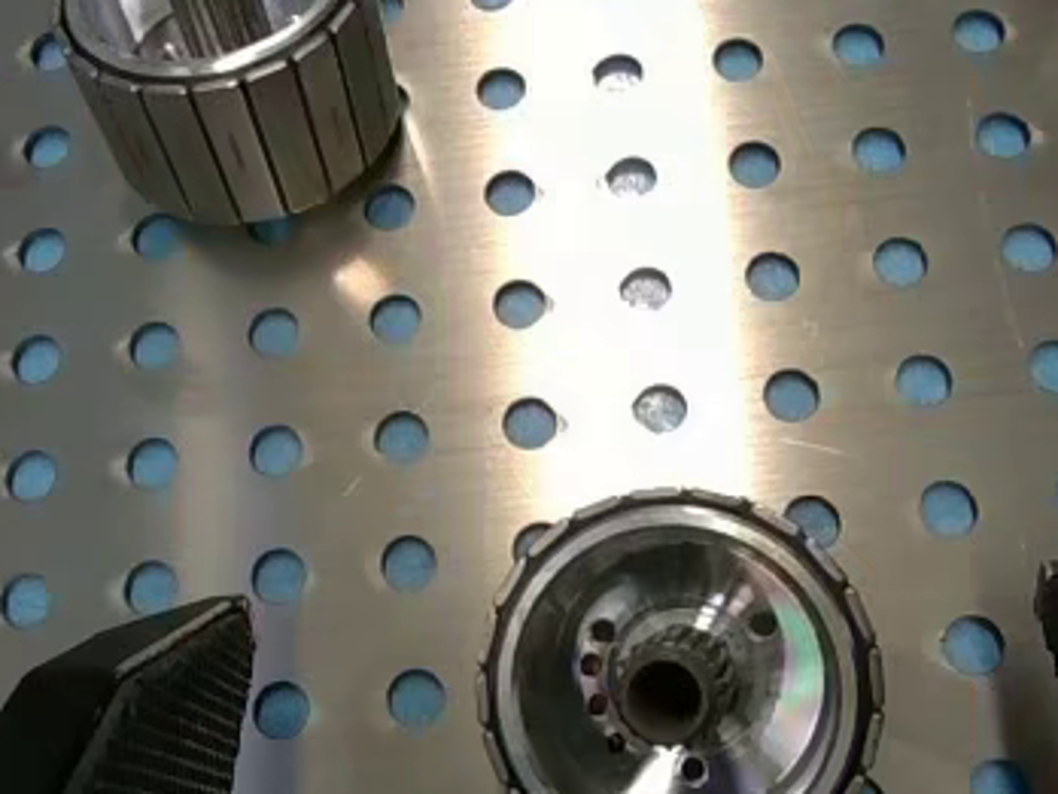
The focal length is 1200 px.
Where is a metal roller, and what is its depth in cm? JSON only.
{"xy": [217, 19], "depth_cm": 13.4}
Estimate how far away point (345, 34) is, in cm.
13.3
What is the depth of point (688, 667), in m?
0.114
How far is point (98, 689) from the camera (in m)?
0.078
